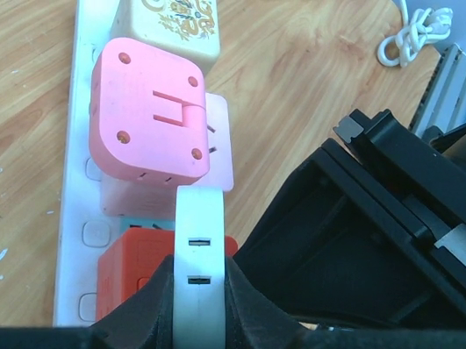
With the camera looking straight north, which compass direction, west or east, leads from the cream cube at 169,24 toward the white power strip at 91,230?

west

Suppose the cream cube at 169,24 is pushed on its left side, camera view. Does it slide toward the white power strip?

no

Sweeping a ruler's edge bottom-to-top across the picture, which object does it meet first, the cream cube at 169,24 or the white power strip?

the white power strip

